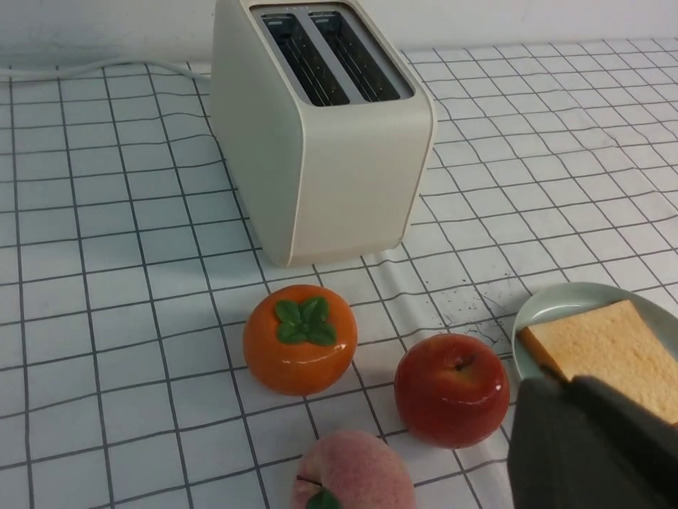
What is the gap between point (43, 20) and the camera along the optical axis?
675 millimetres

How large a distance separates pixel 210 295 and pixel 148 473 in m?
0.16

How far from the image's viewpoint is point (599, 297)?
616 mm

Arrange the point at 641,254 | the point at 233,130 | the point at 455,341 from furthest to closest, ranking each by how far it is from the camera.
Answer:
1. the point at 641,254
2. the point at 233,130
3. the point at 455,341

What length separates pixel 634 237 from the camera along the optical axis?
2.383 ft

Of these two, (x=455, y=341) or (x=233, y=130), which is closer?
(x=455, y=341)

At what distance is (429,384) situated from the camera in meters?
0.44

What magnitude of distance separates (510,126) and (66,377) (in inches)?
24.42

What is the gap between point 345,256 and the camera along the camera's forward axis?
0.56 m

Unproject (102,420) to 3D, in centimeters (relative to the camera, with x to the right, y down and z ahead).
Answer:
(-16.9, 11.8, 44.8)

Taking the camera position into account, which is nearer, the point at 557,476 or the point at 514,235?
the point at 557,476

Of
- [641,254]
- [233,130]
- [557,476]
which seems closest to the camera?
[557,476]

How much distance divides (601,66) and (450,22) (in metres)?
0.29

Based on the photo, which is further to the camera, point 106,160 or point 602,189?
point 602,189

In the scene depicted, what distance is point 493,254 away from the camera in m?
0.66

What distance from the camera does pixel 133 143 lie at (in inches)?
26.10

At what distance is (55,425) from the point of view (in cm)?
43.8

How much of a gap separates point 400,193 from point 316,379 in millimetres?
164

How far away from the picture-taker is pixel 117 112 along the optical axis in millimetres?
693

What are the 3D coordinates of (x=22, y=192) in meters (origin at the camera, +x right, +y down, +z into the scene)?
(-0.293, -0.057, 0.583)

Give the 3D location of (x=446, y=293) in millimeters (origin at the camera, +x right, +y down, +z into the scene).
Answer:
(102, 37, 608)

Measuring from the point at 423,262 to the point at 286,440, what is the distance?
242 mm

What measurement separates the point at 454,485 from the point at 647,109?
0.70 metres
